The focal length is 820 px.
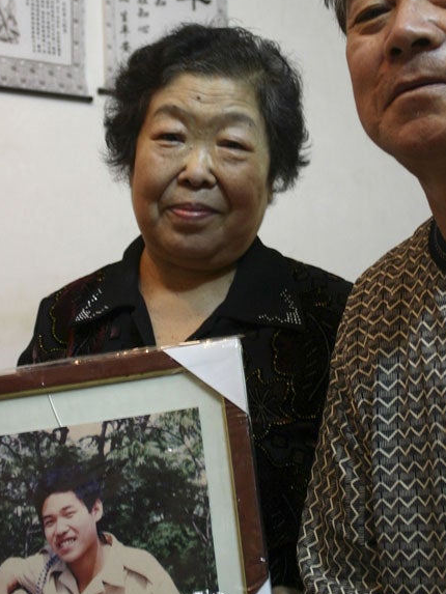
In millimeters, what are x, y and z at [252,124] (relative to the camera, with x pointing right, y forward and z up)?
(50, 1378, 293)

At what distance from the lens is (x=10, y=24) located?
2102 millimetres

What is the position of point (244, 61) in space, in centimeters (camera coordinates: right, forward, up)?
(4, 141, 41)

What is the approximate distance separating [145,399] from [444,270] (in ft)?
1.30

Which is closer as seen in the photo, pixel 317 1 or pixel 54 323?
pixel 54 323

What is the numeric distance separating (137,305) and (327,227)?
4.16 ft

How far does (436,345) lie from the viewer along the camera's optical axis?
968 mm

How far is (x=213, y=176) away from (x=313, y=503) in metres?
0.53

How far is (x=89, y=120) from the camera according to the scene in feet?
7.21

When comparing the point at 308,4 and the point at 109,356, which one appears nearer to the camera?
the point at 109,356

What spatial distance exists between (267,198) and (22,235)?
0.86m

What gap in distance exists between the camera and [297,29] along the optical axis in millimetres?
2566

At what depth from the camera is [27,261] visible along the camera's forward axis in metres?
2.09

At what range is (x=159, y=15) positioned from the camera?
7.59ft

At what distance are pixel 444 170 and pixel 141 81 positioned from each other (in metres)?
0.71

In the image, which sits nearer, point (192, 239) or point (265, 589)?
point (265, 589)

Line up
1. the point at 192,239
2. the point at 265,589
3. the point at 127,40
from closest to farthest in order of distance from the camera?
the point at 265,589 < the point at 192,239 < the point at 127,40

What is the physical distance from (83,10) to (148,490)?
1.62 metres

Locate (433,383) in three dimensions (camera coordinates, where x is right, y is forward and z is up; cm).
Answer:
(25, 96, -10)

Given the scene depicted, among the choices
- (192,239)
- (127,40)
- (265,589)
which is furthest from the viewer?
(127,40)

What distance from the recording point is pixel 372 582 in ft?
3.38

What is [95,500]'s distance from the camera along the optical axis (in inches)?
38.9

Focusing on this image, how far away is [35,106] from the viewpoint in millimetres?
2129
